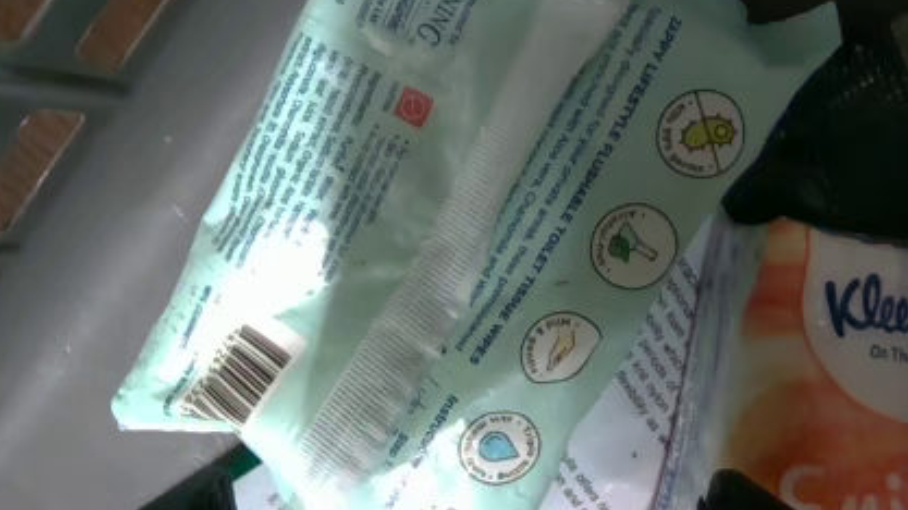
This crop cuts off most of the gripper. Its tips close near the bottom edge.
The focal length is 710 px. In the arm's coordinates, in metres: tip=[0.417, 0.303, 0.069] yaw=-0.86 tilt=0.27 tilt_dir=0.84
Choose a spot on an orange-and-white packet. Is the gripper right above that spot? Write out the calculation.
Orange-and-white packet: pixel (874, 358)
Going straight down, the gripper lands at: (457, 453)
Gap right in the image ≈ 0.061 m
Gap up in the image ≈ 0.017 m
Image right, in the arm's axes = (cos(yaw), sin(yaw)) = (cos(-0.86), sin(-0.86)) = (0.652, -0.758)
Image up, in the arm's axes = (-sin(yaw), cos(yaw)) = (0.758, 0.652)
Move = gap right · image right + gap up · image up = 0.061 · (0.652, -0.758) + 0.017 · (0.758, 0.652) = (0.053, -0.035) m
Goal = tip + move = (0.417, 0.303) + (0.053, -0.035) = (0.470, 0.268) m
Length of the move = √(0.053² + (-0.035)²) = 0.064 m
Lined up (within 0.02 m)? 0.064 ≥ 0.02, so no
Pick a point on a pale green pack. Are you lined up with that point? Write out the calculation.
Pale green pack: pixel (395, 334)
Going straight down, the gripper lands at: (457, 453)
Gap right in the image ≈ -0.010 m
Gap up in the image ≈ 0.017 m
Image right, in the arm's axes = (cos(yaw), sin(yaw)) = (cos(-0.86), sin(-0.86)) = (0.652, -0.758)
Image up, in the arm's axes = (-sin(yaw), cos(yaw)) = (0.758, 0.652)
Move = gap right · image right + gap up · image up = -0.010 · (0.652, -0.758) + 0.017 · (0.758, 0.652) = (0.006, 0.019) m
Goal = tip + move = (0.417, 0.303) + (0.006, 0.019) = (0.423, 0.322) m
Length of the move = √(0.006² + 0.019²) = 0.01992 m
Lined up (within 0.02 m)? 0.01992 < 0.02, so yes
